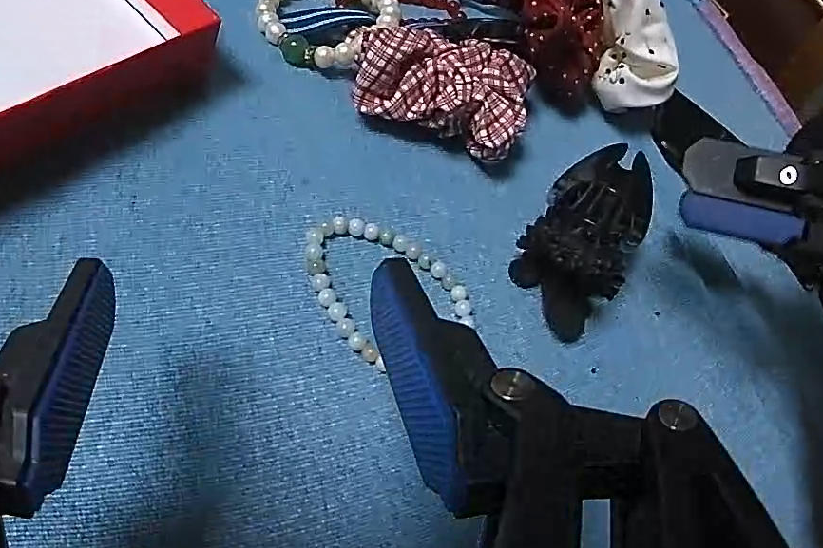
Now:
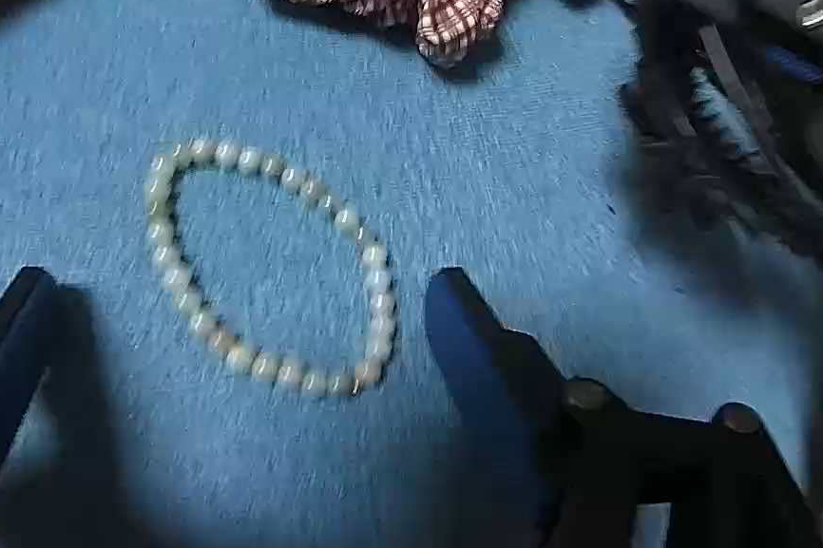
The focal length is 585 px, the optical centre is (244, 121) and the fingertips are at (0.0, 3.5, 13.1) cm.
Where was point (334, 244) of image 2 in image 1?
[430, 286]
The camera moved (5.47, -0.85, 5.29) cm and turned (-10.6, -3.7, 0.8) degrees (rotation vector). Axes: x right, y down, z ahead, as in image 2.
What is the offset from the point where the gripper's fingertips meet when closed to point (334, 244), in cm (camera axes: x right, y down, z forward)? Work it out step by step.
Match in image 1: (430, 286)
Lens distortion: too large to triangulate
Depth: about 13.6 cm
Right of the camera = (x - centre x) * depth / focal length = (334 - 244) * 13.6 / 585 = 2.1 cm
Down from the camera = (y - centre y) * depth / focal length = (244 - 121) * 13.6 / 585 = 2.9 cm
Offset = (right, down, depth) - fingertips = (2.1, 2.9, 13.6) - (0.0, 3.5, 13.1) = (2.1, -0.6, 0.5) cm
Would closing now pinch that exact spot? maybe
